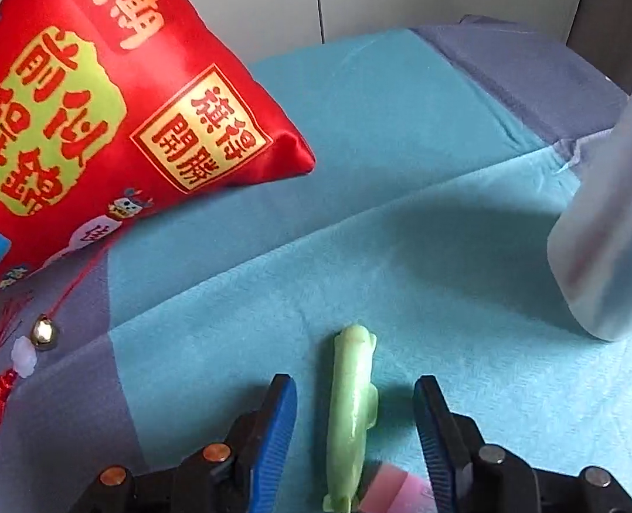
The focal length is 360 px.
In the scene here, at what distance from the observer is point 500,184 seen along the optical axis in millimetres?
160

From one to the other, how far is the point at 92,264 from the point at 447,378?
0.184 m

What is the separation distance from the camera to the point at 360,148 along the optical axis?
0.184m

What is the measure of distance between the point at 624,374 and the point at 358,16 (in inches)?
20.09

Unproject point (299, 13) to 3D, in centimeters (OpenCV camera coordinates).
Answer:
(-3.3, -32.3, 39.7)

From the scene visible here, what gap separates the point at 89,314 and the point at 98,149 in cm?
8.7

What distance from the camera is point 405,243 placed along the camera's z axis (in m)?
0.150

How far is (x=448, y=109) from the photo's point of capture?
19.5cm

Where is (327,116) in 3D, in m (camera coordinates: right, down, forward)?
(0.005, -0.083, 0.201)

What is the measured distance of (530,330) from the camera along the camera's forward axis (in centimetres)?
12.4

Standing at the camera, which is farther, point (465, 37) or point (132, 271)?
point (465, 37)

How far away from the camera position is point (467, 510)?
0.054m

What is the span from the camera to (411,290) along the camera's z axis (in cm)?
13.9

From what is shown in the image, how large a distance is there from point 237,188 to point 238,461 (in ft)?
0.449

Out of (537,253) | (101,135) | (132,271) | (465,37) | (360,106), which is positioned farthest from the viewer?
(465,37)

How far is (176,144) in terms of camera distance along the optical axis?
5.12 inches

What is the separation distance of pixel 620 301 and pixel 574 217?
0.125 ft

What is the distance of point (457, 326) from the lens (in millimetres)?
130

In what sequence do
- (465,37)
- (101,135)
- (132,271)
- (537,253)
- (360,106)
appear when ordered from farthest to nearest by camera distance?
(465,37)
(360,106)
(132,271)
(537,253)
(101,135)

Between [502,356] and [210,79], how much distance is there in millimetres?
158

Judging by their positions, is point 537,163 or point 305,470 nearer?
point 305,470

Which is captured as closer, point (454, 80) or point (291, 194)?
point (291, 194)

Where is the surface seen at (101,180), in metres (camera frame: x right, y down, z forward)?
(-0.083, -0.031, 0.119)
